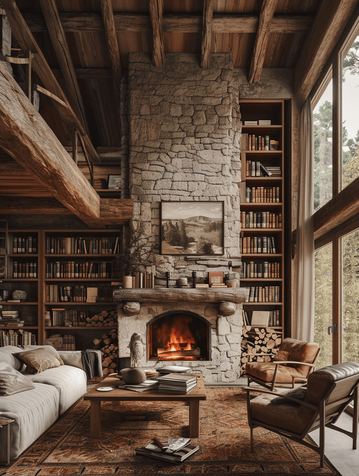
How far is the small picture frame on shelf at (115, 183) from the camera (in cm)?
715.6
